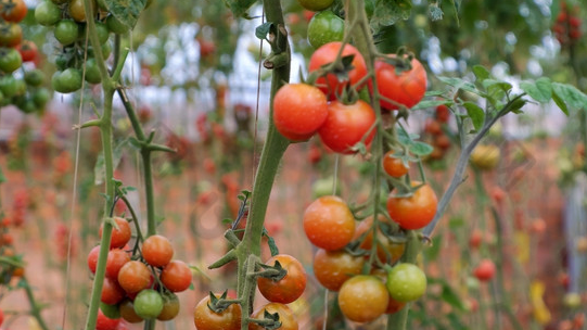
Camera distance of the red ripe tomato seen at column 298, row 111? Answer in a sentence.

The estimated depth of the red ripe tomato seen at column 298, row 111 from the camera is 66.4 cm.

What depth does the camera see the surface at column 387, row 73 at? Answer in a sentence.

From where the picture was taken, the surface at column 387, row 73 is about 68.4 cm away.

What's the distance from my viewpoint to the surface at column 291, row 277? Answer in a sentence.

The photo places the surface at column 291, row 277 at a depth of 75.0 cm.

